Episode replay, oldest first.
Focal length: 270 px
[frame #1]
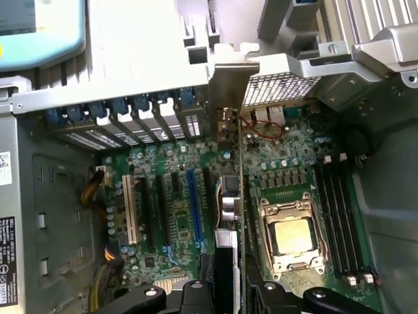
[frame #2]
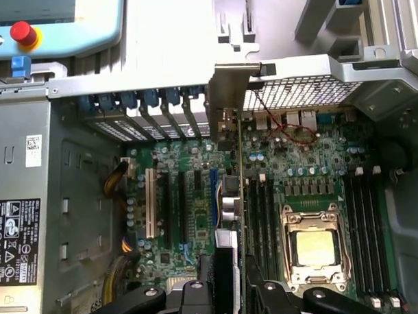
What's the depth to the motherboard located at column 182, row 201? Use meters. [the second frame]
0.339
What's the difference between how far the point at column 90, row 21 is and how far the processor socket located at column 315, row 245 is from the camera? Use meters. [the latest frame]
0.064
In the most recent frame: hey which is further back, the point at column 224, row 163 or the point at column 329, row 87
point at column 224, row 163
